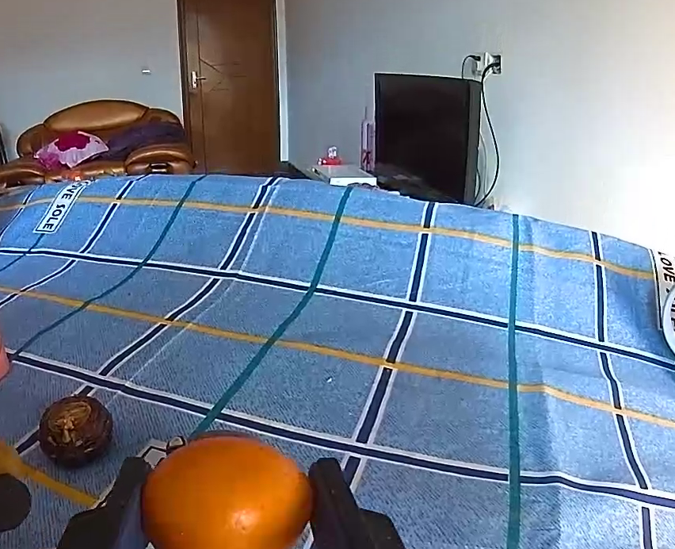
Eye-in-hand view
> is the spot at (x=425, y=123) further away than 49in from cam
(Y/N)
Y
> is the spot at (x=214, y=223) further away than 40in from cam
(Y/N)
N
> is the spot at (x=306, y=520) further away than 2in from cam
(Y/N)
Y
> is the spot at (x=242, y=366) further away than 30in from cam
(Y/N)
N
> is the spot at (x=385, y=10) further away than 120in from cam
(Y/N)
N
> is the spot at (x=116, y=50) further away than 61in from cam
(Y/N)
Y
